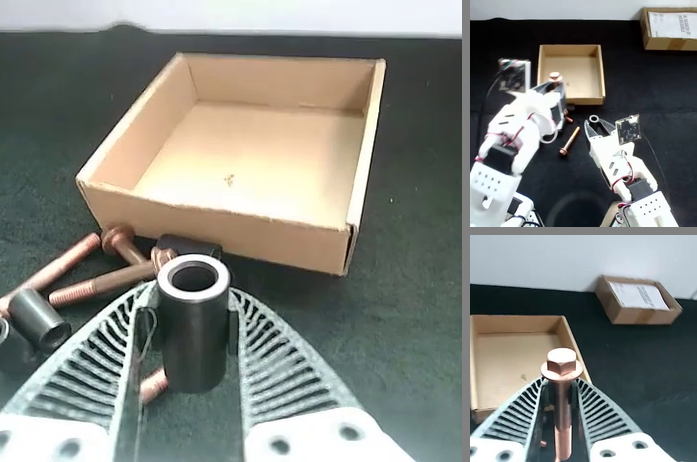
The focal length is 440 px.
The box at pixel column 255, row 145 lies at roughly 32 centimetres from the camera.
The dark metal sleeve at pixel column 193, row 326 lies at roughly 11 centimetres from the camera.
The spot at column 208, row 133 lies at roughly 34 centimetres from the camera.
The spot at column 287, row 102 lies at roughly 35 centimetres from the camera.
